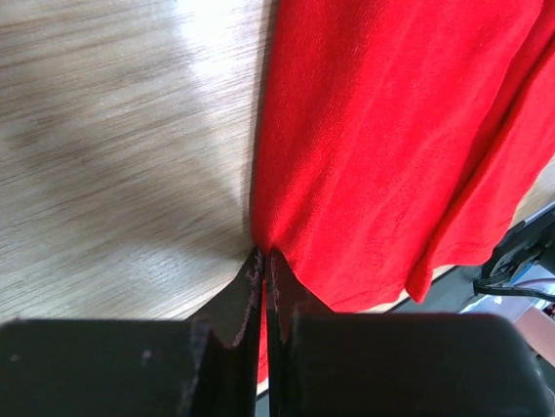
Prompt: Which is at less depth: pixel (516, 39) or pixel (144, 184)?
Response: pixel (144, 184)

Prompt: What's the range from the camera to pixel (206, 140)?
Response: 105 mm

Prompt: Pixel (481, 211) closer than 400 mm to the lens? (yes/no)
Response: yes

